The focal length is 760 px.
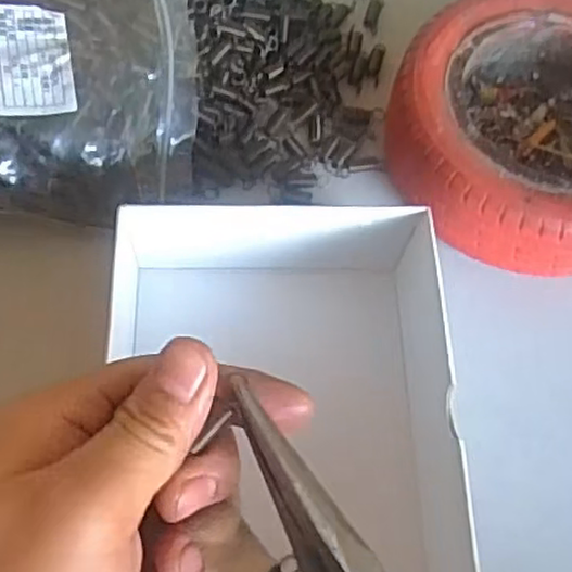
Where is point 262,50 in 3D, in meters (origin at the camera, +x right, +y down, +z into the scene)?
(-0.014, -0.133, 0.419)

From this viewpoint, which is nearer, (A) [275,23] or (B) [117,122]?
(B) [117,122]

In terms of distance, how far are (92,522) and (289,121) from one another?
27.8 cm

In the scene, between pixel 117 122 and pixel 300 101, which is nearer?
pixel 117 122

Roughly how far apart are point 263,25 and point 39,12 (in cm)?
12.8

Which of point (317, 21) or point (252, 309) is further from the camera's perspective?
point (317, 21)

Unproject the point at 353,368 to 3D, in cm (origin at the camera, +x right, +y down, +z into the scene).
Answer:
(3.2, 3.8, 37.2)

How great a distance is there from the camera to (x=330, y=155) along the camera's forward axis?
1.359 ft

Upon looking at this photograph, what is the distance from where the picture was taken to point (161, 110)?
37.1 centimetres

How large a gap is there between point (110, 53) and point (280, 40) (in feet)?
0.343

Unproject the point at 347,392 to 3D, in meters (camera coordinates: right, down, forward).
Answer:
(0.029, 0.049, 0.370)

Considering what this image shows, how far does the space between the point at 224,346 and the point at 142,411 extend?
168 mm

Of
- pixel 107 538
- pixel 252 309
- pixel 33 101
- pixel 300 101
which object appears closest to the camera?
pixel 107 538

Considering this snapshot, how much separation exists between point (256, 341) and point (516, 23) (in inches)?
8.29

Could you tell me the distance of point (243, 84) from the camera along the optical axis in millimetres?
411

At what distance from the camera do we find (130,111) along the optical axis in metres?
0.364

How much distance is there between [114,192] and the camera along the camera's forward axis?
374mm

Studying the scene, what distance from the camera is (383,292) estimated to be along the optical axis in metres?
0.374

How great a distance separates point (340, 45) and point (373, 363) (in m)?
0.189

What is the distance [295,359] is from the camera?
1.231 ft

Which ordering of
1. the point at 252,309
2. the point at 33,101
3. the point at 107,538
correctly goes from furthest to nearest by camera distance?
the point at 252,309
the point at 33,101
the point at 107,538

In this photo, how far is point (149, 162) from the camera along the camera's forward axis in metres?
0.377

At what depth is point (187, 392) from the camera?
214mm
